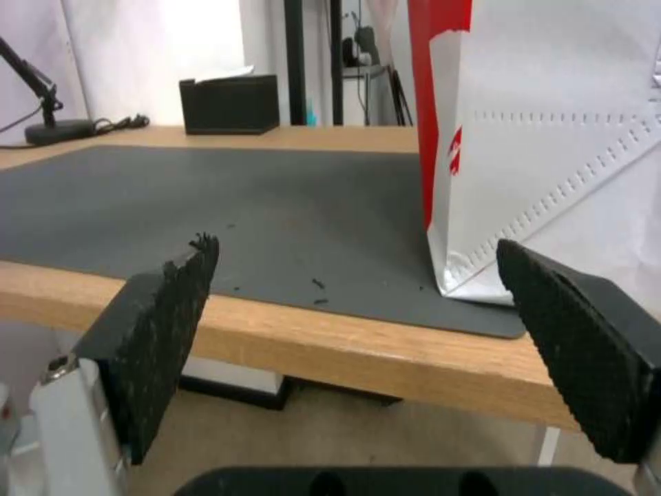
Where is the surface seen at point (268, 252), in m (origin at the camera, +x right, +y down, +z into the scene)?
(-0.061, 0.001, 0.325)

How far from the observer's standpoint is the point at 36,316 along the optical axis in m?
0.298

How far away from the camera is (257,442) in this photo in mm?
1169

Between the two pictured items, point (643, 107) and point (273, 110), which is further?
point (273, 110)

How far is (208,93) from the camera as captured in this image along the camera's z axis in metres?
0.776

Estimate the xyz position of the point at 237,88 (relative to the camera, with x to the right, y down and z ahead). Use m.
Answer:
(-0.216, -0.277, 0.756)

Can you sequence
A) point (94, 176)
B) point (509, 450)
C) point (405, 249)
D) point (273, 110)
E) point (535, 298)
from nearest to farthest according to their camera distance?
point (535, 298) → point (405, 249) → point (94, 176) → point (273, 110) → point (509, 450)

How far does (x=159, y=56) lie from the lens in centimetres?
91.6

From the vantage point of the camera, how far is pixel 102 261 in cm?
33.3

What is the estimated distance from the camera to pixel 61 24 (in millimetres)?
946

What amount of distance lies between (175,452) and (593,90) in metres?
1.336

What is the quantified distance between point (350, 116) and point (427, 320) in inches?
76.20

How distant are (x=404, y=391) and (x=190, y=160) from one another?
53.6cm

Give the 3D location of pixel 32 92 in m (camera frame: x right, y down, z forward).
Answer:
(-0.934, -0.372, 1.032)

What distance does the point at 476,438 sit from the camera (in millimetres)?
1152

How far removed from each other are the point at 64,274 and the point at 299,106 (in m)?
0.788

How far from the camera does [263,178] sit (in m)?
0.510

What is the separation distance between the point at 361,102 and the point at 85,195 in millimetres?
1808

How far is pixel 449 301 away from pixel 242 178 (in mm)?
363

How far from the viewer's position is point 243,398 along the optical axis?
1292 millimetres

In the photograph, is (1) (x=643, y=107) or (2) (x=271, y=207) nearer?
(1) (x=643, y=107)

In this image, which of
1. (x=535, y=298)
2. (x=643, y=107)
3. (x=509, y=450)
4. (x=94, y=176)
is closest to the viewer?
(x=535, y=298)

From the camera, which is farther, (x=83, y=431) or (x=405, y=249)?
(x=405, y=249)
